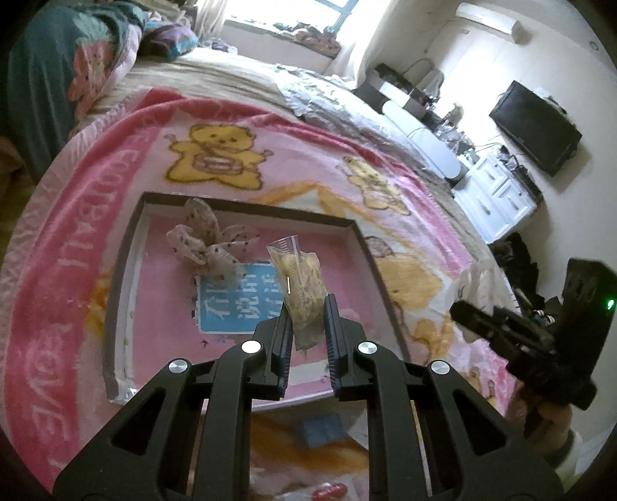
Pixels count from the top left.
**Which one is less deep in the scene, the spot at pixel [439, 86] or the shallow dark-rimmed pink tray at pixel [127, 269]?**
the shallow dark-rimmed pink tray at pixel [127, 269]

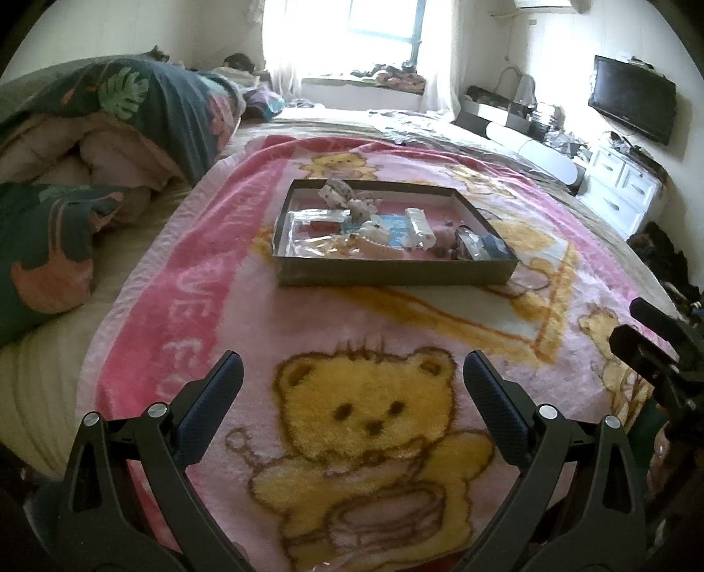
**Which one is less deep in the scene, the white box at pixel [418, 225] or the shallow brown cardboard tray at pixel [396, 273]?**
the shallow brown cardboard tray

